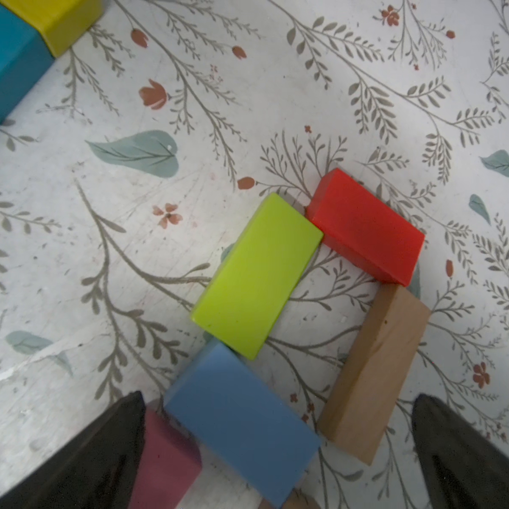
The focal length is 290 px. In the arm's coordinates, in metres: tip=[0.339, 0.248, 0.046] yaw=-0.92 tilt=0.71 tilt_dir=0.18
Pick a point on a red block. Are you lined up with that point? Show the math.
Red block: at (367, 232)
Going straight down, the gripper lands at: (266, 392)
Gap right in the image ≈ 0.049 m
Gap up in the image ≈ 0.064 m
Image right, in the arm's axes = (cos(yaw), sin(yaw)) = (cos(-0.92), sin(-0.92)) = (0.606, -0.796)
Image up, in the arm's axes = (-sin(yaw), cos(yaw)) = (0.796, 0.606)
Move = gap right · image right + gap up · image up = 0.049 · (0.606, -0.796) + 0.064 · (0.796, 0.606) = (0.081, 0.000) m
Target = tip + move = (0.339, 0.248) + (0.081, 0.000) = (0.420, 0.248) m
Length of the move = √(0.081² + 0.000²) = 0.081 m
Lined up (within 0.02 m)? 0.081 ≥ 0.02, so no
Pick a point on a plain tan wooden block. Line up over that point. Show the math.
Plain tan wooden block: at (359, 409)
Going straight down, the gripper lands at: (266, 392)
Gap right in the image ≈ 0.044 m
Gap up in the image ≈ -0.011 m
Image right, in the arm's axes = (cos(yaw), sin(yaw)) = (cos(-0.92), sin(-0.92)) = (0.606, -0.796)
Image up, in the arm's axes = (-sin(yaw), cos(yaw)) = (0.796, 0.606)
Move = gap right · image right + gap up · image up = 0.044 · (0.606, -0.796) + (-0.011) · (0.796, 0.606) = (0.018, -0.042) m
Target = tip + move = (0.339, 0.248) + (0.018, -0.042) = (0.357, 0.206) m
Length of the move = √(0.018² + (-0.042)²) = 0.046 m
Lined up to begin with (within 0.02 m)? 0.046 ≥ 0.02, so no
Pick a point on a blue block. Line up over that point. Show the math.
Blue block: at (223, 404)
Going straight down, the gripper lands at: (266, 392)
Gap right in the image ≈ -0.017 m
Gap up in the image ≈ -0.002 m
Image right, in the arm's axes = (cos(yaw), sin(yaw)) = (cos(-0.92), sin(-0.92)) = (0.606, -0.796)
Image up, in the arm's axes = (-sin(yaw), cos(yaw)) = (0.796, 0.606)
Move = gap right · image right + gap up · image up = -0.017 · (0.606, -0.796) + (-0.002) · (0.796, 0.606) = (-0.012, 0.012) m
Target = tip + move = (0.339, 0.248) + (-0.012, 0.012) = (0.327, 0.260) m
Length of the move = √((-0.012)² + 0.012²) = 0.017 m
Lined up to begin with (within 0.02 m)? 0.017 < 0.02, so yes
